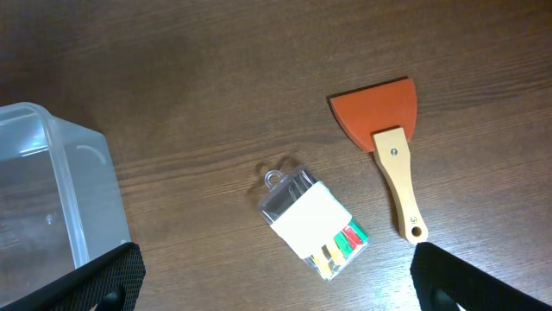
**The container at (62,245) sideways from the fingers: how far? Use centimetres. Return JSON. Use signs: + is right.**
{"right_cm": -24.5}

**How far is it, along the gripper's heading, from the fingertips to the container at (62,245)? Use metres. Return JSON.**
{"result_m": 0.174}

